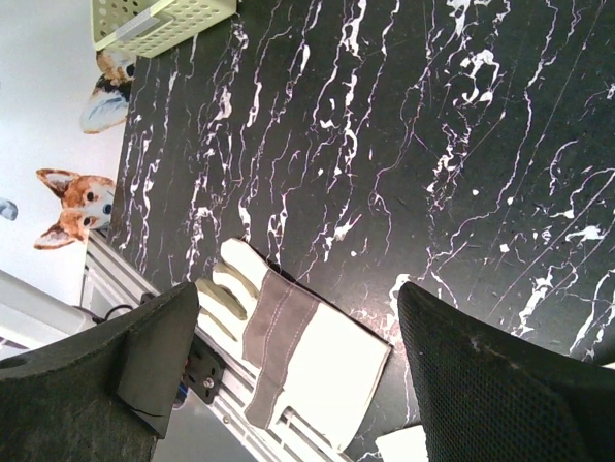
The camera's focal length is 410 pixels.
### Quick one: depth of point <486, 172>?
Around 0.317 meters.

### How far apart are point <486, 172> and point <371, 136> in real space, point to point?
Around 0.110 meters.

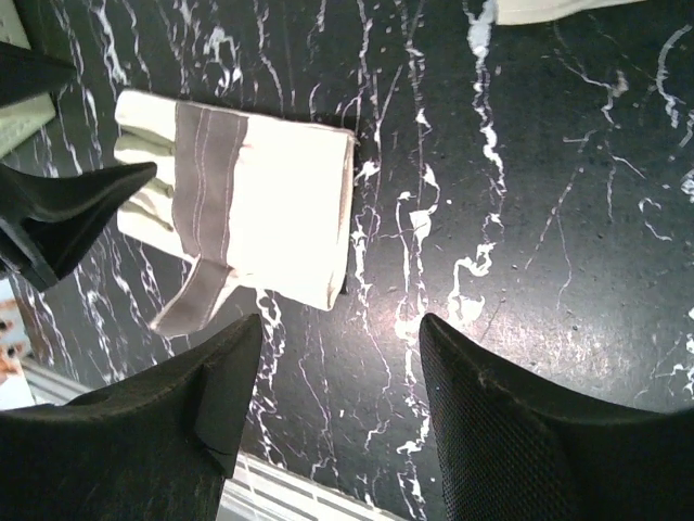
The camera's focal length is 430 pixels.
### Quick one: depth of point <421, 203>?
Around 0.263 meters.

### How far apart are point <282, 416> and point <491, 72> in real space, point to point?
Around 0.330 meters.

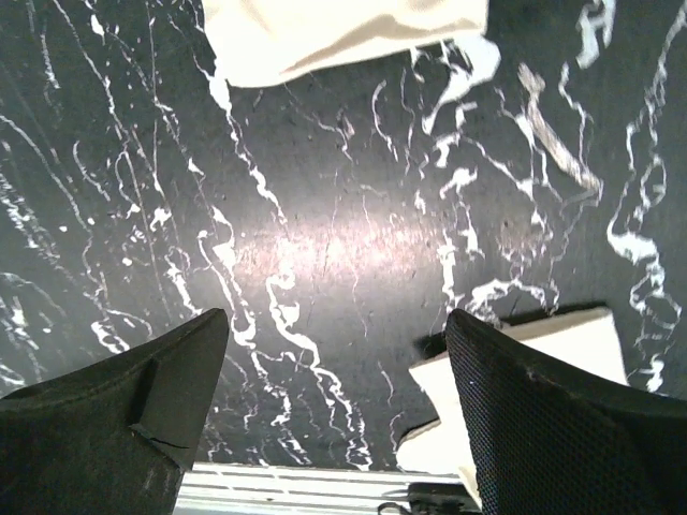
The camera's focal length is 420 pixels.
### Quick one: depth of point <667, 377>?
Around 0.276 meters.

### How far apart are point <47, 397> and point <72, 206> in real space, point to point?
Around 0.261 meters.

